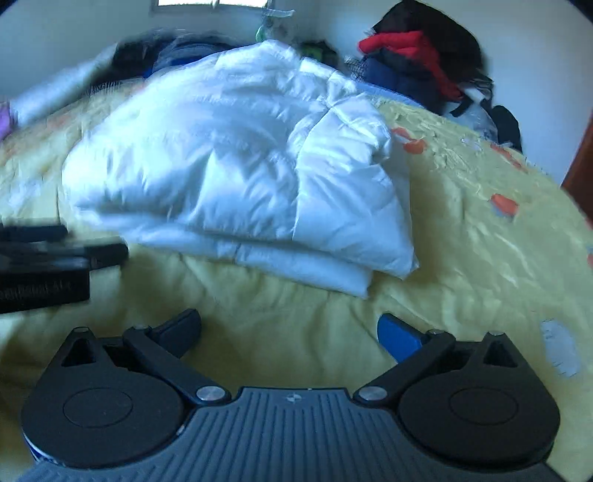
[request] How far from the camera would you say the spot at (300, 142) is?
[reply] It's roughly 0.191 m from the lens.
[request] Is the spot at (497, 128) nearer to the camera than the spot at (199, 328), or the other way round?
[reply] the spot at (199, 328)
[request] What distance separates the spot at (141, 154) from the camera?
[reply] Roughly 0.152 m from the viewpoint.
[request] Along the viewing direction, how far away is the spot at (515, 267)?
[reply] It's 0.224 m away.
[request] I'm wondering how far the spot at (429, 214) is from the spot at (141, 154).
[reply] Approximately 0.270 m.
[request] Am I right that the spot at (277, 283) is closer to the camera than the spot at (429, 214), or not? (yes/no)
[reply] Yes
